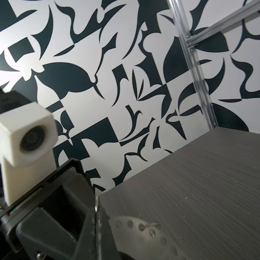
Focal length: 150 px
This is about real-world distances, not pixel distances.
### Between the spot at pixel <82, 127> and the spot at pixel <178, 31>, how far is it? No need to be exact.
62 cm

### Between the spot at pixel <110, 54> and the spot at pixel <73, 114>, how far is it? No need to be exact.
31 cm

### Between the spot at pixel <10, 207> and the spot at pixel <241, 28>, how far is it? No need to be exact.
77 cm

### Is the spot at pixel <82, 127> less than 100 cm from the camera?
Yes

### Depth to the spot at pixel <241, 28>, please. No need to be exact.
59 cm

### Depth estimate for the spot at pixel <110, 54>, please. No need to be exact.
67 cm

